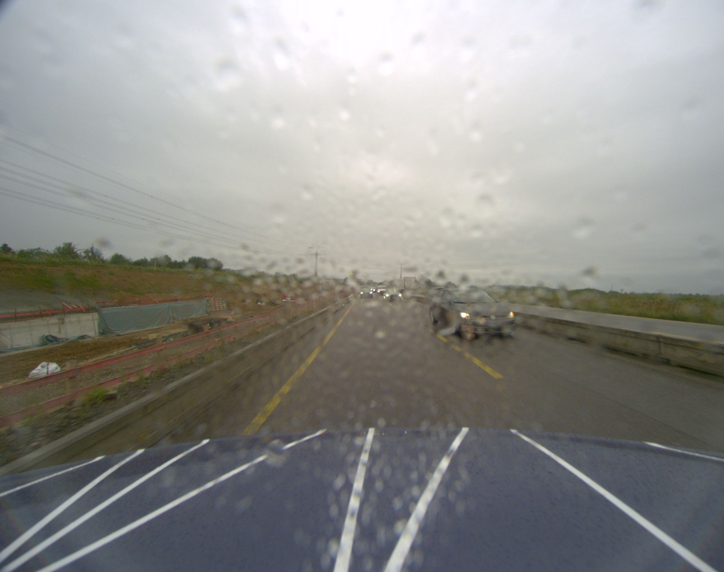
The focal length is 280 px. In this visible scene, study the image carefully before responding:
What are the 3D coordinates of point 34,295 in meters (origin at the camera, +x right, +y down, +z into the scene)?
(-32.34, 0.93, 28.81)

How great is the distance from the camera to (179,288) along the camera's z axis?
49342mm

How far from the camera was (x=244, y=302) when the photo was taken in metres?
61.0

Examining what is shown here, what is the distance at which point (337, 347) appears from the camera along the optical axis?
778cm

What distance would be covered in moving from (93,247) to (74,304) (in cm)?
6943

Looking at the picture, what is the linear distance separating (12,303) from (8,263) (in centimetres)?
748

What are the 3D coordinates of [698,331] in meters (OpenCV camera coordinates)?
(11.18, 1.51, 8.67)

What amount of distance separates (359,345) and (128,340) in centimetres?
2764

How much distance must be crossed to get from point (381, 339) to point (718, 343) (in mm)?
8970

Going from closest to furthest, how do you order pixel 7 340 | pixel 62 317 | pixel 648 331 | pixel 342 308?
1. pixel 648 331
2. pixel 342 308
3. pixel 7 340
4. pixel 62 317

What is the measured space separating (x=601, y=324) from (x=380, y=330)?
8.88 meters

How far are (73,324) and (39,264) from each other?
11.7 metres

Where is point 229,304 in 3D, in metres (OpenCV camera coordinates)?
(-27.47, 3.83, 59.05)

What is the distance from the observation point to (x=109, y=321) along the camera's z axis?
3176 centimetres

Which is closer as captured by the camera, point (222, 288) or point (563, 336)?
point (563, 336)

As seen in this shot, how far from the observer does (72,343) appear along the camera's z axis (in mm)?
23733

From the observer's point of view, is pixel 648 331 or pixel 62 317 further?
pixel 62 317

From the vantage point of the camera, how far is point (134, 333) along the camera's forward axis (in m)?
32.9

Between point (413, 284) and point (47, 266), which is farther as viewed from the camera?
point (413, 284)

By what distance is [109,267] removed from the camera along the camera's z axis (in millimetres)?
42658

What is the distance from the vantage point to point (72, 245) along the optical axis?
81406 mm

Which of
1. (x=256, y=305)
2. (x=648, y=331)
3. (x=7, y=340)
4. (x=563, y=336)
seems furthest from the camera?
(x=256, y=305)

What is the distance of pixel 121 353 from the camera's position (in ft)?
71.8
